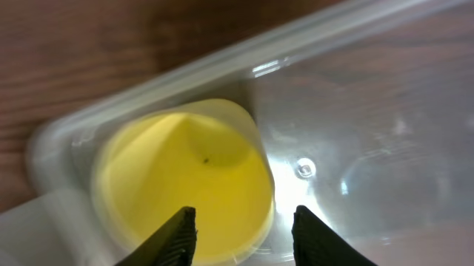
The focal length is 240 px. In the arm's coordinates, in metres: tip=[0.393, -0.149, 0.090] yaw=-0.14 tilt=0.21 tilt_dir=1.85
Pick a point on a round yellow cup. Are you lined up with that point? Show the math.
Round yellow cup: at (218, 169)
Where the gripper would land: (247, 153)
Offset right in the picture ≈ -0.021 m
Offset up in the picture ≈ -0.013 m
Picture right, in the arm's axes = (cos(yaw), sin(yaw)) = (cos(-0.14), sin(-0.14)) = (0.990, -0.140)
Picture up, in the arm's axes = (-sin(yaw), cos(yaw)) = (0.140, 0.990)
Move = offset right × picture right + offset up × picture up = -0.021 × (0.990, -0.140) + (-0.013) × (0.140, 0.990) = (-0.023, -0.010) m
New position = tip + move = (0.393, -0.149) + (-0.023, -0.010) = (0.370, -0.159) m
Length of the move = √((-0.023)² + (-0.010)²) = 0.025 m
Lined up (within 0.02 m)? 0.025 ≥ 0.02, so no
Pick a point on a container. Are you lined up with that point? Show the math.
Container: at (349, 82)
Where the gripper would land: (247, 153)
Offset right in the picture ≈ 0.068 m
Offset up in the picture ≈ 0.049 m
Picture right, in the arm's axes = (cos(yaw), sin(yaw)) = (cos(-0.14), sin(-0.14)) = (0.990, -0.140)
Picture up, in the arm's axes = (-sin(yaw), cos(yaw)) = (0.140, 0.990)
Move = offset right × picture right + offset up × picture up = 0.068 × (0.990, -0.140) + 0.049 × (0.140, 0.990) = (0.074, 0.039) m
New position = tip + move = (0.393, -0.149) + (0.074, 0.039) = (0.467, -0.110) m
Length of the move = √(0.074² + 0.039²) = 0.084 m
Lined up (within 0.02 m)? 0.084 ≥ 0.02, so no
